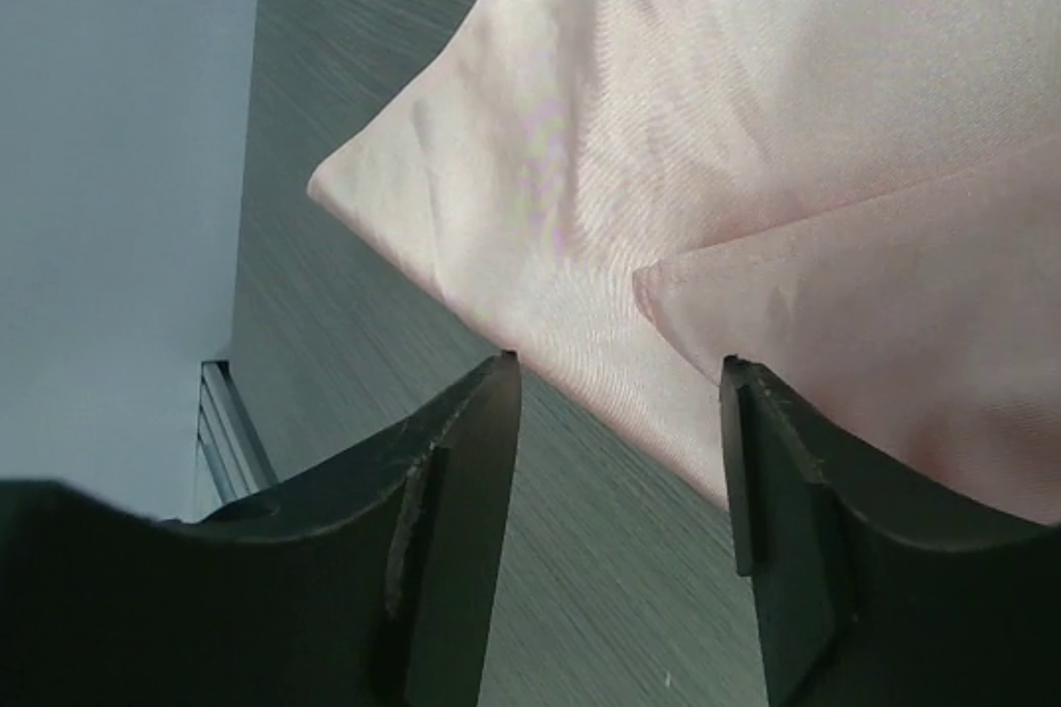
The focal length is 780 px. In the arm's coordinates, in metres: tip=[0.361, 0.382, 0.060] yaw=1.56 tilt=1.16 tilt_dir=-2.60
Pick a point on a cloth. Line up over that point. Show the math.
Cloth: at (876, 107)
Where the gripper would land: (763, 371)
Gap right in the image ≈ 0.031 m
Gap up in the image ≈ 0.054 m
Image right, in the arm's axes = (cos(yaw), sin(yaw)) = (cos(1.56), sin(1.56)) = (0.011, 1.000)
Image up, in the arm's axes = (-sin(yaw), cos(yaw)) = (-1.000, 0.011)
Move = gap right × image right + gap up × image up = 0.031 × (0.011, 1.000) + 0.054 × (-1.000, 0.011) = (-0.054, 0.032) m
Target = tip + move = (0.361, 0.382) + (-0.054, 0.032) = (0.307, 0.414) m
Distance to move = √((-0.054)² + 0.032²) = 0.063 m
Lined up already (within 0.02 m)? 0.063 ≥ 0.02, so no
